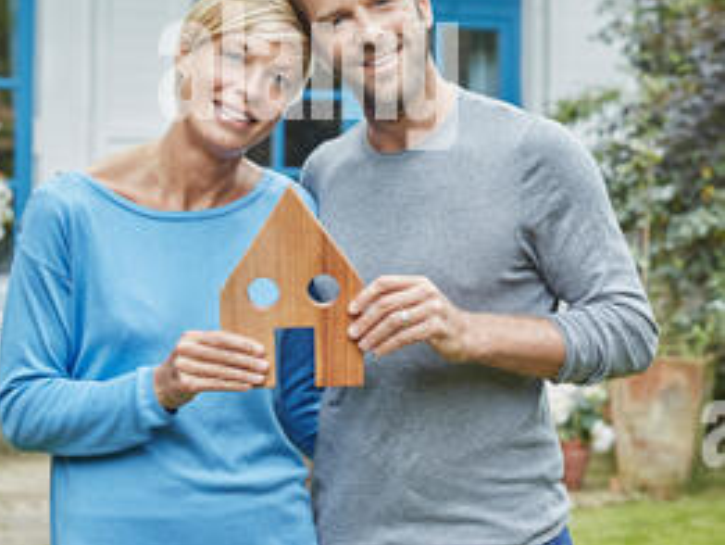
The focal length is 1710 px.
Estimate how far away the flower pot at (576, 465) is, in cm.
613.7
